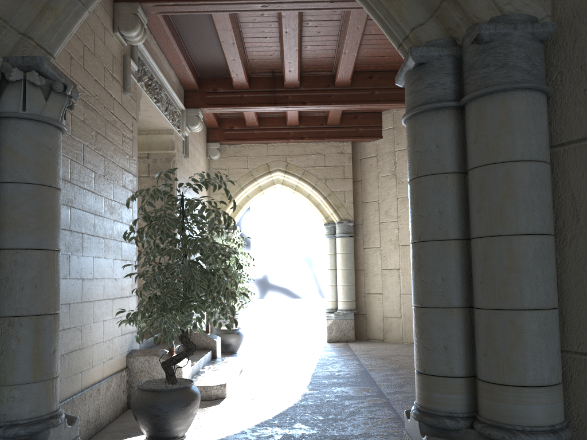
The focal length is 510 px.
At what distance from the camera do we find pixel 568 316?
166 cm

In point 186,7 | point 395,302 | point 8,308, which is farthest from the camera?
point 395,302

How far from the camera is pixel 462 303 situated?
172 centimetres

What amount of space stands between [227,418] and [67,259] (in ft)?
4.88

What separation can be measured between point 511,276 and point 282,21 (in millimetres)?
3550

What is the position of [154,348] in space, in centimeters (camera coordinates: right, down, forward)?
(-131, 98, 477)

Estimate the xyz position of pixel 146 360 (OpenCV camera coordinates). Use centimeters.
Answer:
(-109, 86, 375)

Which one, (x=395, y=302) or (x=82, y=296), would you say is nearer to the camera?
(x=82, y=296)

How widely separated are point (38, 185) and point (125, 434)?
190 cm

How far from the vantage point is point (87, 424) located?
9.85ft

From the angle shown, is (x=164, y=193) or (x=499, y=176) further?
(x=164, y=193)

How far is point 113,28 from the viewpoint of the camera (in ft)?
11.9

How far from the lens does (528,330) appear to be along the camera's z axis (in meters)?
1.55

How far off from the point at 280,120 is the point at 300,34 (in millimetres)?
2760

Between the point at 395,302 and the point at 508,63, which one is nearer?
the point at 508,63

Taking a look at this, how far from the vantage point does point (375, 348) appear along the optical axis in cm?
666

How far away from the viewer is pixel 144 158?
545 centimetres

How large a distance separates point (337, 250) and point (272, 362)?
2330 millimetres

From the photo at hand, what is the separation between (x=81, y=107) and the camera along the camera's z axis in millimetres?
3052

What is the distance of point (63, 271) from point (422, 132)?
2048 mm

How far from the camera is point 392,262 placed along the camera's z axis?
7196 mm

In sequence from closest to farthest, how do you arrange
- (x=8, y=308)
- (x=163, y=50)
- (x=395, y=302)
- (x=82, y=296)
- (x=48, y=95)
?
(x=8, y=308), (x=48, y=95), (x=82, y=296), (x=163, y=50), (x=395, y=302)

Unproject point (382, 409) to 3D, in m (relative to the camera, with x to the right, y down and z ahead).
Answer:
(0.63, 1.17, 3.58)
